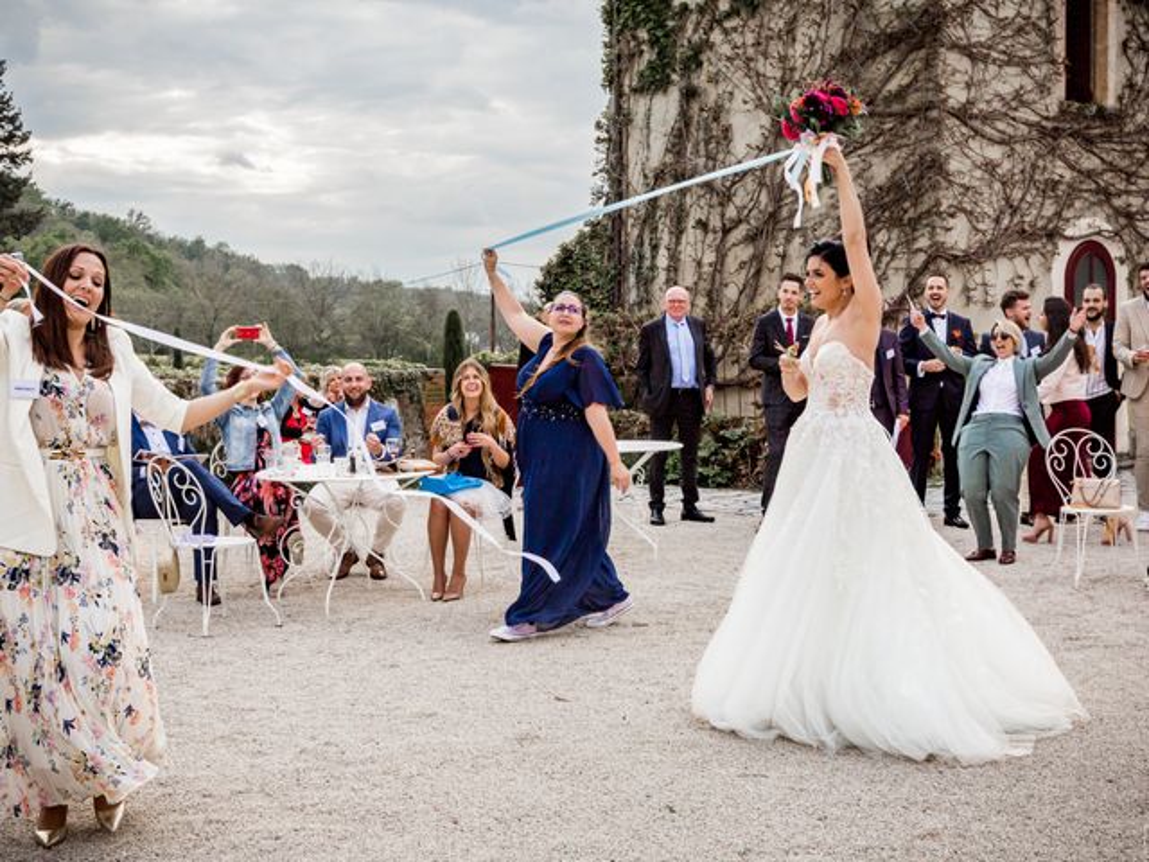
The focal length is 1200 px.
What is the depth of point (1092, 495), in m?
8.047
